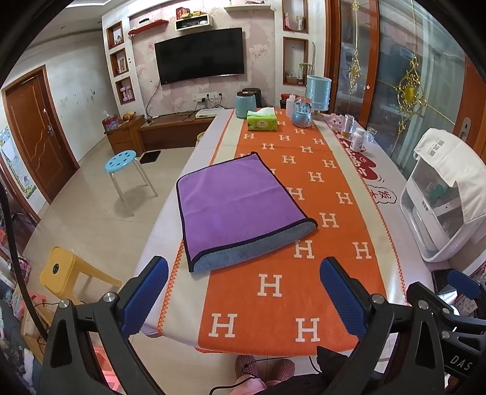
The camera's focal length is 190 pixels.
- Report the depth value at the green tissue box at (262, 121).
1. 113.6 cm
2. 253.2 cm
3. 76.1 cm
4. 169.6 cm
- 3. 76.1 cm
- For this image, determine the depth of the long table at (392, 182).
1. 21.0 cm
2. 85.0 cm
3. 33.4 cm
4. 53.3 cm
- 4. 53.3 cm
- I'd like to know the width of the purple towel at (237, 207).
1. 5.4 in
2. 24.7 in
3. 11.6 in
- 3. 11.6 in
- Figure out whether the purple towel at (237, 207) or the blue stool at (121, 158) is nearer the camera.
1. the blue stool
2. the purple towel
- 2. the purple towel
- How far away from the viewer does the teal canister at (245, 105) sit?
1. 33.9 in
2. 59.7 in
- 1. 33.9 in
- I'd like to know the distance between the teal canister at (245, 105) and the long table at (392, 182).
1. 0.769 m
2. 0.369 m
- 1. 0.769 m
